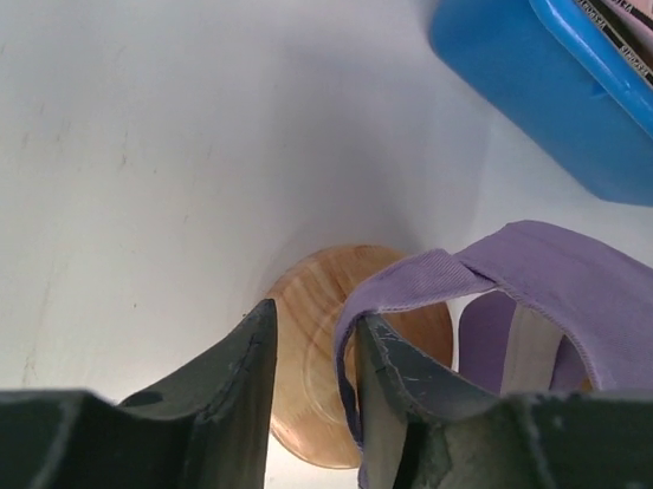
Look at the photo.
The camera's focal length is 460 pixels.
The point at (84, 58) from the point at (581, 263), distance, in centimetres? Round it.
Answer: approximately 26 centimetres
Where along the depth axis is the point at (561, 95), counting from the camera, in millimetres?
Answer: approximately 295 millimetres
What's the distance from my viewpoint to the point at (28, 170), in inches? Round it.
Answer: approximately 9 inches
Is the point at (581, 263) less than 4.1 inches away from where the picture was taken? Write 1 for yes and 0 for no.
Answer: 0
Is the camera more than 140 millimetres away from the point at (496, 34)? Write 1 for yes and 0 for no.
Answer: 1
